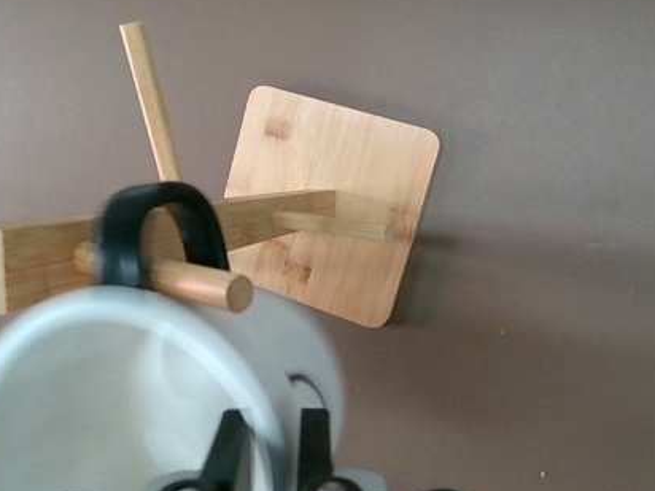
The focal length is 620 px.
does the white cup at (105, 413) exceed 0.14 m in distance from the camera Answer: yes
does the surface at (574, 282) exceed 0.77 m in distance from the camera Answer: no
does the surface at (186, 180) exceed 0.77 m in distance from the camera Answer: no
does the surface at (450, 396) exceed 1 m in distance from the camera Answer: no
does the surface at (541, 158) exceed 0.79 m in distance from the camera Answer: no
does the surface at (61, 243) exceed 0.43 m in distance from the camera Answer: no
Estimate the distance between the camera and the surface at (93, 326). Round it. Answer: around 0.19 m
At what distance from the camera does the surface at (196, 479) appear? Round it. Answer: around 0.12 m
